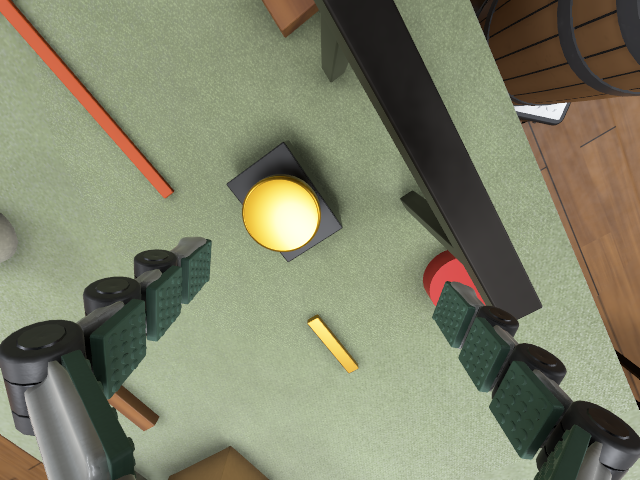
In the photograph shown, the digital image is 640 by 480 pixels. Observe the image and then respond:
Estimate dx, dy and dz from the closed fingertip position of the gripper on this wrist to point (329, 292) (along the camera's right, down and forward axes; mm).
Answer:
(12, 66, 331)

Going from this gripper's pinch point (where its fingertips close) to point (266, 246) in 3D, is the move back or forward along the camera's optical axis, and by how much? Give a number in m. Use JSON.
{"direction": "forward", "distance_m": 0.195}

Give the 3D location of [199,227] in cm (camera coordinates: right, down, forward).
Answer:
(-18.1, -1.9, 44.2)

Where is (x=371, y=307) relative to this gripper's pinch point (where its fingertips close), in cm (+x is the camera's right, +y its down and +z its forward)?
(8.2, 9.2, 34.0)

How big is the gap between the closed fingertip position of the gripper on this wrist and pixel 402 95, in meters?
0.110

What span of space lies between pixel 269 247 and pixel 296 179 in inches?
3.36

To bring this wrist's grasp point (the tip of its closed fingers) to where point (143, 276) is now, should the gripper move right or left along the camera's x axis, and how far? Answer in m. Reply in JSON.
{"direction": "left", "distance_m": 0.066}

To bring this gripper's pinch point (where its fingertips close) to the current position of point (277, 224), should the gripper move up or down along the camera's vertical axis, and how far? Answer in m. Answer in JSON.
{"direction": "up", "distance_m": 0.038}

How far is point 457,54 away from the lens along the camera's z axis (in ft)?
1.179

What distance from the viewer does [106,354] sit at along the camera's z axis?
3.01 inches

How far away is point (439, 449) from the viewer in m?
0.608

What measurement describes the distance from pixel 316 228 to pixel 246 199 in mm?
84

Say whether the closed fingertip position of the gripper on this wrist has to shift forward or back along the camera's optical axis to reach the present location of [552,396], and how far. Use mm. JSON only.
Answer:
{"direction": "back", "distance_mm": 64}

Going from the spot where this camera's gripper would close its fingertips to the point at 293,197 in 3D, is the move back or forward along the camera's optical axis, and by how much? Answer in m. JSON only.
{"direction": "forward", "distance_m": 0.175}

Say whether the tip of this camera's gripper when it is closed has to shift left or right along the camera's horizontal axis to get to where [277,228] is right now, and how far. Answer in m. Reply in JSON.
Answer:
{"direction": "left", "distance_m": 0.052}

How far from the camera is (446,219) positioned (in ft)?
0.621

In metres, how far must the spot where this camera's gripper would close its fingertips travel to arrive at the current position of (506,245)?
0.130

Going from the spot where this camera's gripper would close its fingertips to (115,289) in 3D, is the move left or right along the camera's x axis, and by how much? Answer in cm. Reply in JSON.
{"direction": "left", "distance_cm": 6.6}

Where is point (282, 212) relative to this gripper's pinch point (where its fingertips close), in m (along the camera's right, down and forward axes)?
(-0.046, -0.051, 0.181)

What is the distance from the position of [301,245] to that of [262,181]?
8.4 centimetres
